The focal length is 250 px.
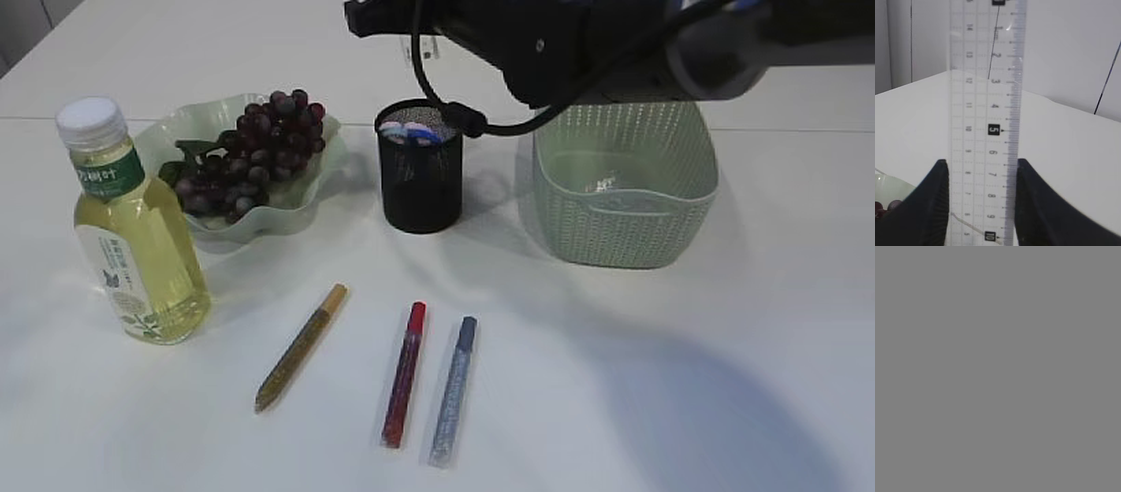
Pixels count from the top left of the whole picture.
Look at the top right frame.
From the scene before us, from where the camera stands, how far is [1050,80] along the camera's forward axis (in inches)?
33.67

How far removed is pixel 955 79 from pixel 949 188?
46 mm

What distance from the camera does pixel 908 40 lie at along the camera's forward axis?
42.17 inches

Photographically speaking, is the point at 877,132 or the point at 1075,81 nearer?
the point at 877,132

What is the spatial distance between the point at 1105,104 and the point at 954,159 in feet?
2.56

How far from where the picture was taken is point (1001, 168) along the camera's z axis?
0.11 meters

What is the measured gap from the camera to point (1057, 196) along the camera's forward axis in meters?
0.09

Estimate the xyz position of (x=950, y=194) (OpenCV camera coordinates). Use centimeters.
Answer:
(-2.1, 3.2, 11.4)

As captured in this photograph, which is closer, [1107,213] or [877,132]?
[1107,213]

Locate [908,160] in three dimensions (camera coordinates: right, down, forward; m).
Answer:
(-0.181, 0.076, 0.502)

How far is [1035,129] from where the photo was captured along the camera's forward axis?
0.67 meters

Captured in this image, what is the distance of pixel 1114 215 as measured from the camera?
45.1 cm

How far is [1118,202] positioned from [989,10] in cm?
48.0

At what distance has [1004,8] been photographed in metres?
0.09

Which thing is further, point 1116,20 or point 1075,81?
point 1075,81

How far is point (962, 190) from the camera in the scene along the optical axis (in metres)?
0.11

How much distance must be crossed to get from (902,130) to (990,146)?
0.53m

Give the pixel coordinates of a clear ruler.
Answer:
(986, 118)
